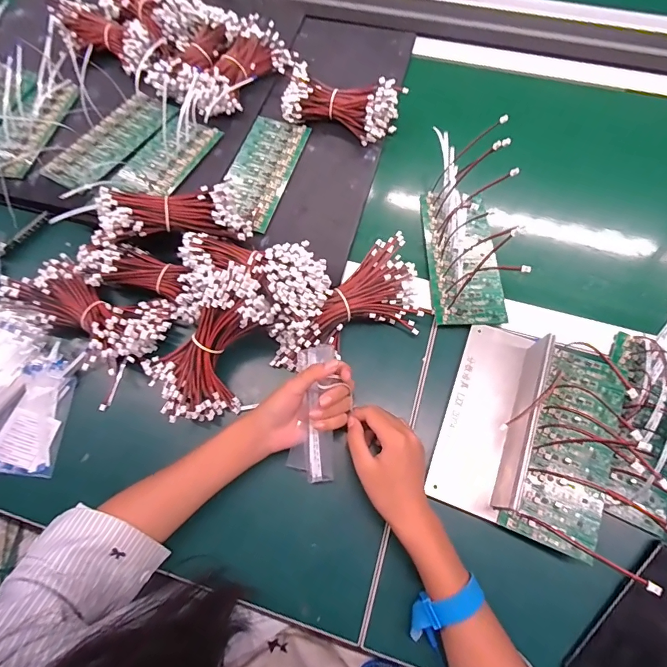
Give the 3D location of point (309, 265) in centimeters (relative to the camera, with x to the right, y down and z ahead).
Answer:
(-2.6, -7.3, 42.8)

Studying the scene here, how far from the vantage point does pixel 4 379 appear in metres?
0.444

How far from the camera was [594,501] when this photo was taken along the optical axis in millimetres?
378

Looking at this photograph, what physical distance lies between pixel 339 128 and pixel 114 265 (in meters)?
0.369

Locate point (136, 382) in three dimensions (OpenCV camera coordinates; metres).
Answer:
(-0.232, 0.058, 0.471)

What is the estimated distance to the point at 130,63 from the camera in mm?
601

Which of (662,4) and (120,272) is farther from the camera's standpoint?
(662,4)

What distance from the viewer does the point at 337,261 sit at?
19.57 inches

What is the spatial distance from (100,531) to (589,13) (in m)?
1.102

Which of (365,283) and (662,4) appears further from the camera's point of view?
(662,4)

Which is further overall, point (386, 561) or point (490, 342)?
point (490, 342)

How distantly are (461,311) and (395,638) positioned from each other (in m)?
0.334

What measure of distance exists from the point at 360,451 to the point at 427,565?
112 millimetres

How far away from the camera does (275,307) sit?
0.414 metres

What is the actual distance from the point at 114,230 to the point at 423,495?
1.405ft

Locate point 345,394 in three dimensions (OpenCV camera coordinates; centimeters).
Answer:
(1.2, 6.1, 39.9)

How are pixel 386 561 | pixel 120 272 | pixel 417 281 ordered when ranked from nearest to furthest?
pixel 386 561 < pixel 120 272 < pixel 417 281

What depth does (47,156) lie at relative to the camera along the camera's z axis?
0.533 m

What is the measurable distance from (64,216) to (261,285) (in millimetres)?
269

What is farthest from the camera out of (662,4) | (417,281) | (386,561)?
(662,4)

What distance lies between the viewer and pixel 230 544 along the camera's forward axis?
39.7cm

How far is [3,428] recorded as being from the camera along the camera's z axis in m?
0.437

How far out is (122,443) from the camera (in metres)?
0.451
